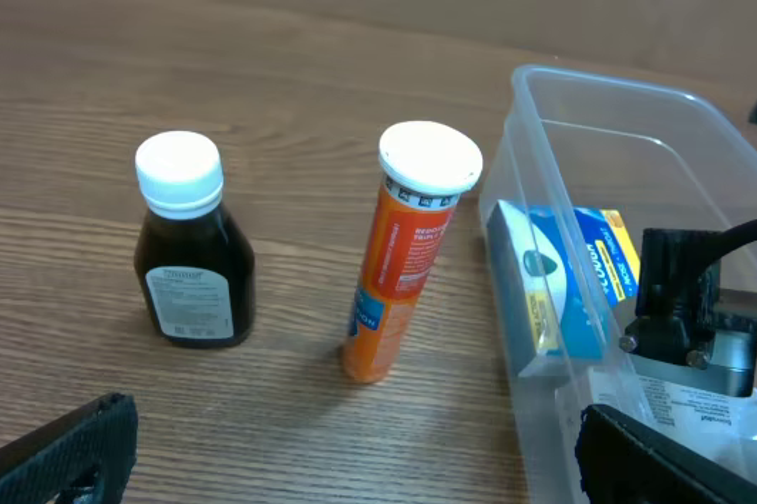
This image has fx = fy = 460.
Which vertical edge of the frame is not the closest one to the white cap at [178, 161], left or right? right
To crop the brown bottle at [194, 254] out of the photo while keeping the white cap at [178, 161], which edge should you trim from: top or bottom? bottom
If the camera panned left, would the white cap at [178, 161]'s distance from the centre of the view grow? no
